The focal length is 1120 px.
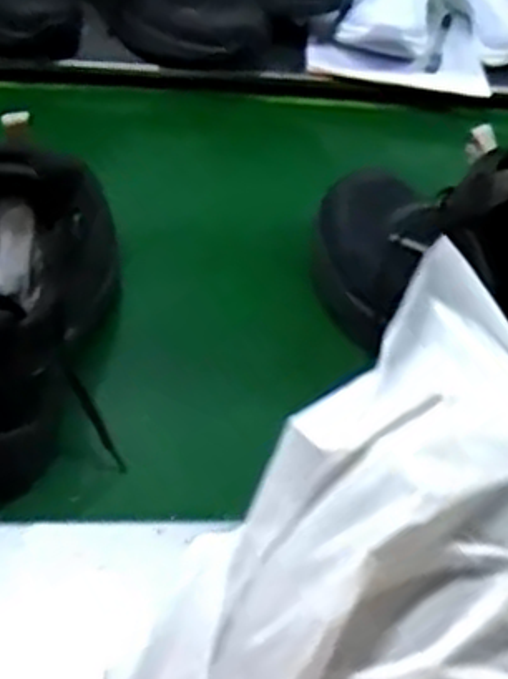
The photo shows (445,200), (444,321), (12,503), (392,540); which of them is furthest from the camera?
(445,200)

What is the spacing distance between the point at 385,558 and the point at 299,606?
22mm

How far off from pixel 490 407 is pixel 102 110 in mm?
847

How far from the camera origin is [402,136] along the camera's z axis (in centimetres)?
106.7

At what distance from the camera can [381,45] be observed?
3.684ft

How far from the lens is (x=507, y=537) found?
0.26 m

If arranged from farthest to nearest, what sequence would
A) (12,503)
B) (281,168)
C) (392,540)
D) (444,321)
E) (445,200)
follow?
(281,168) → (445,200) → (12,503) → (444,321) → (392,540)

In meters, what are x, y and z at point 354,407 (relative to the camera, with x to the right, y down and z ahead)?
(0.025, 0.016, 0.284)

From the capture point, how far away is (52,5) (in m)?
1.03

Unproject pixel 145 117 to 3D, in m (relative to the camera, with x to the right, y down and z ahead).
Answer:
(-0.107, -0.218, 1.076)

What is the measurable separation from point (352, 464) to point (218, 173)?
0.80m

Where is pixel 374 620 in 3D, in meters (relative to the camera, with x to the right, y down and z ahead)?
(0.026, 0.060, 0.255)

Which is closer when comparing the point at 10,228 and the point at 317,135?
the point at 10,228

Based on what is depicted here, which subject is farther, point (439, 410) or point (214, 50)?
point (214, 50)

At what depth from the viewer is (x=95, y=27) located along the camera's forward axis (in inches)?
41.85

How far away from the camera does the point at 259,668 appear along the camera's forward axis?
260mm

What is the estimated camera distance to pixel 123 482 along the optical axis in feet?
2.32

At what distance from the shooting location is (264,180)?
1036 millimetres

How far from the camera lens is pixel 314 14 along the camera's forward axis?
112.8cm

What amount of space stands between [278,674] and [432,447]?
62 millimetres

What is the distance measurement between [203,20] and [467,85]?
0.948ft

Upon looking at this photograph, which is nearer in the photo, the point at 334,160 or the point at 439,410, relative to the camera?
the point at 439,410

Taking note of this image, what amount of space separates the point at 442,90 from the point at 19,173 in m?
0.58
